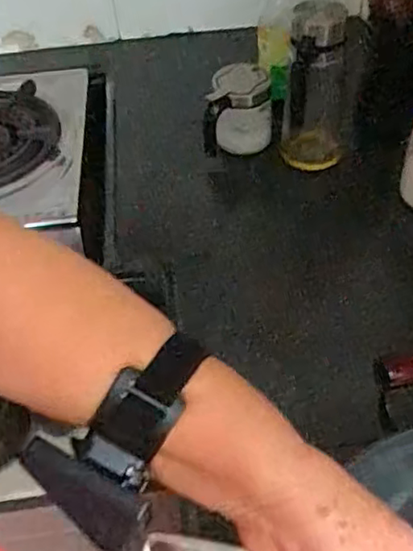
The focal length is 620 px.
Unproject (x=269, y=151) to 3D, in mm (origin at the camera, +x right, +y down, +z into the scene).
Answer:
(87, -170, 828)

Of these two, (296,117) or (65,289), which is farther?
(296,117)

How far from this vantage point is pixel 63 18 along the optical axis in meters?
1.138

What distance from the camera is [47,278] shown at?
11.72 inches

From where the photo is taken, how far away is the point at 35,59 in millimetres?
1046

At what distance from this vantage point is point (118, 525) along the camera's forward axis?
31.3cm

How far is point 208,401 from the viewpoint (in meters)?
0.307

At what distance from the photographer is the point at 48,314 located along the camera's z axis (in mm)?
298

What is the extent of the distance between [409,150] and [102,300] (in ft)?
1.709

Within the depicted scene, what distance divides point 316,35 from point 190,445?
1.708 feet

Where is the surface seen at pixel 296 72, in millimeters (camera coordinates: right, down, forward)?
(108, -242, 719)

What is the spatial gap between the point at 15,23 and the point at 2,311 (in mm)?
996

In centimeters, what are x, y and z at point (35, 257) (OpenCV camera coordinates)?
(-8.2, -0.9, 30.1)

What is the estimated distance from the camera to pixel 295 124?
791 mm

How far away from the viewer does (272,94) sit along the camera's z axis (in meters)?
0.763

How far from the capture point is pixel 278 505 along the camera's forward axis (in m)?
0.299

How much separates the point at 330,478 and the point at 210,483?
6.0cm

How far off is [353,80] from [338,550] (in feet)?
1.959
